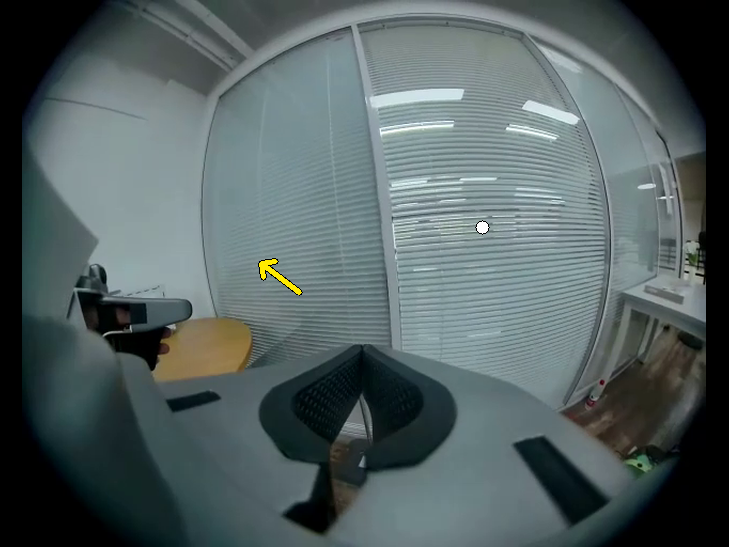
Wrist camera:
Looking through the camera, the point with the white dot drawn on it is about 41.2cm away.
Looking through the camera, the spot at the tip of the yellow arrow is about 60.1cm away.
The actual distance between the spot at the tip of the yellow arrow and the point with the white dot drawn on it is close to 80.9cm.
